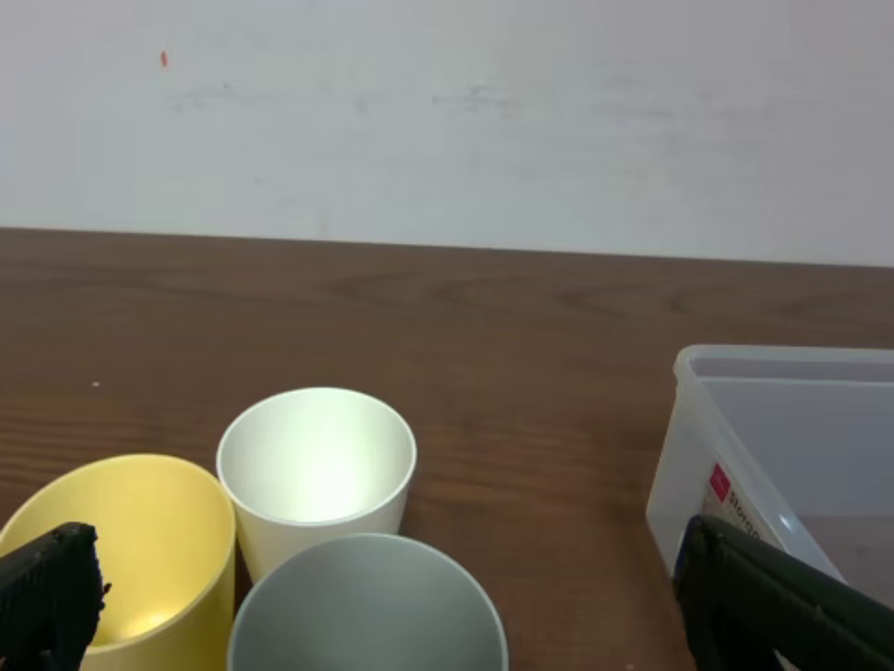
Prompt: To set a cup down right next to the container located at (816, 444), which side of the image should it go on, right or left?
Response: Right.

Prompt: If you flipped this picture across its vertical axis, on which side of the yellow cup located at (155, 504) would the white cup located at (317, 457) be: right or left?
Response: Left.

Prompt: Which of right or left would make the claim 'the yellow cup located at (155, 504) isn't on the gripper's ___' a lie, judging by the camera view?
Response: Left.

